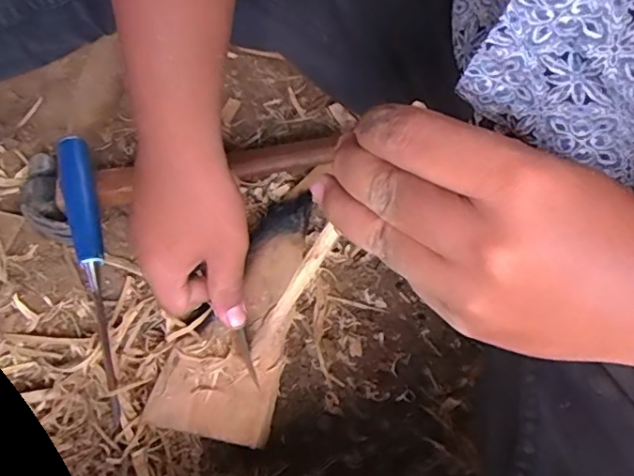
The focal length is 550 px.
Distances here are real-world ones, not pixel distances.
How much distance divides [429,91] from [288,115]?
221 millimetres

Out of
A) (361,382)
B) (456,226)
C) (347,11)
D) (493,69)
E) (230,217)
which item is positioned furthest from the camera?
(361,382)

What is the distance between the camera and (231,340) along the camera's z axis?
406 millimetres

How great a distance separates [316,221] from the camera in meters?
0.488

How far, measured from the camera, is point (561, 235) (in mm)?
184

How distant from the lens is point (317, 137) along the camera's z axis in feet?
1.716

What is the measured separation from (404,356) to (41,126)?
0.407 meters

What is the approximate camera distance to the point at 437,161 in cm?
19.2

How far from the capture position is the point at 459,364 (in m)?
0.426

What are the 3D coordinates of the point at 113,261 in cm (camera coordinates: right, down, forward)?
(-16.7, 1.9, 44.8)

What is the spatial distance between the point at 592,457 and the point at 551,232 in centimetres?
11.5

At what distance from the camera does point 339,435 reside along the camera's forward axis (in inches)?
15.71

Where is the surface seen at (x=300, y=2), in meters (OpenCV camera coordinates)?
(-0.012, -0.172, 0.398)

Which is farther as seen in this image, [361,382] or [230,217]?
[361,382]

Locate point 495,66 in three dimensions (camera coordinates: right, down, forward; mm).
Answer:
(80, -77, 245)

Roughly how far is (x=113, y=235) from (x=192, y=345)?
0.134 metres

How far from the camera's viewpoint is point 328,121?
1.744 feet

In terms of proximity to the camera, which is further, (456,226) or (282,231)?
(282,231)

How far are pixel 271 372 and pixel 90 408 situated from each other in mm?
138

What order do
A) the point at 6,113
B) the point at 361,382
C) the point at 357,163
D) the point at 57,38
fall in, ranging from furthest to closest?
the point at 6,113
the point at 57,38
the point at 361,382
the point at 357,163

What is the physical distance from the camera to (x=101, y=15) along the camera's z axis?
1.555 feet

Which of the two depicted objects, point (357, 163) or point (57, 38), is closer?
point (357, 163)

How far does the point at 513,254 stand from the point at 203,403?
279 mm
